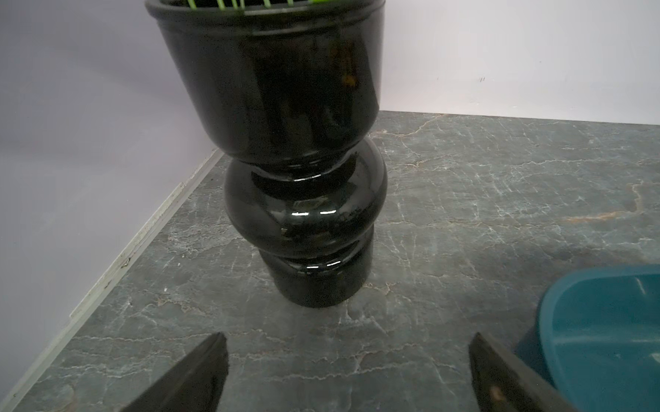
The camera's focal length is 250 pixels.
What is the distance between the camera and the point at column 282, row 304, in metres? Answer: It's roughly 0.207 metres from the lens.
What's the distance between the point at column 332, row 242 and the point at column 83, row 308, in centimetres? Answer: Approximately 23.2 centimetres.
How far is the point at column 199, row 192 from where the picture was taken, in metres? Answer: About 0.308 metres.
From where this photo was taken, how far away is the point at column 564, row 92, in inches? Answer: Roughly 13.4 inches.
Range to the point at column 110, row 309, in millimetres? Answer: I'd say 219 millimetres.
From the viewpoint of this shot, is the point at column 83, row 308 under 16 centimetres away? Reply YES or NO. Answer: NO
